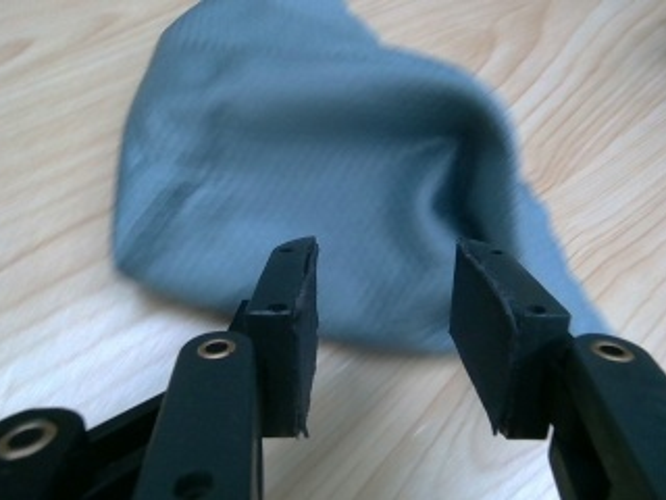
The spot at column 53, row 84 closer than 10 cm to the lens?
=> No
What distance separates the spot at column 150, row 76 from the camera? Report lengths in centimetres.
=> 17.3 cm
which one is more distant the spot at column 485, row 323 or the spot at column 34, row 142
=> The spot at column 34, row 142
